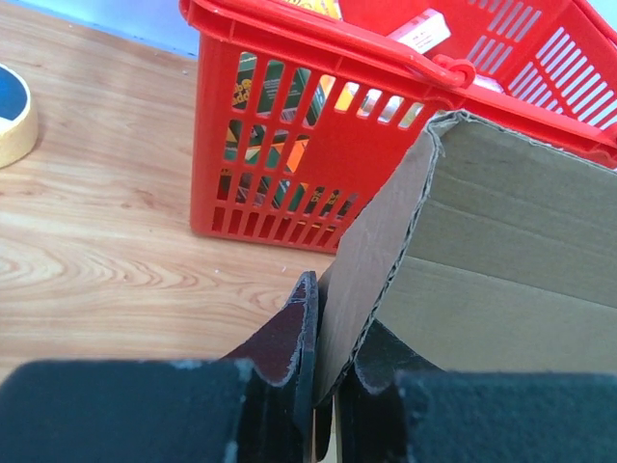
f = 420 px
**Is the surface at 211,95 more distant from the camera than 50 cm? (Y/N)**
N

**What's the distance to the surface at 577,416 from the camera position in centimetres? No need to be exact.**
3 cm

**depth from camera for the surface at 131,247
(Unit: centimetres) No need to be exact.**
37 cm

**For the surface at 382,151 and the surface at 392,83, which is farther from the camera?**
the surface at 382,151

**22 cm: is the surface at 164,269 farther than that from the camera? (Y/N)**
Y

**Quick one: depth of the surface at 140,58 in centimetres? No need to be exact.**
51 cm

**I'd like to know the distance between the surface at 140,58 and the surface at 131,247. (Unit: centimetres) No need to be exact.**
27 cm

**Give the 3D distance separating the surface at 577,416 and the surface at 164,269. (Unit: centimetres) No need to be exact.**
36 cm

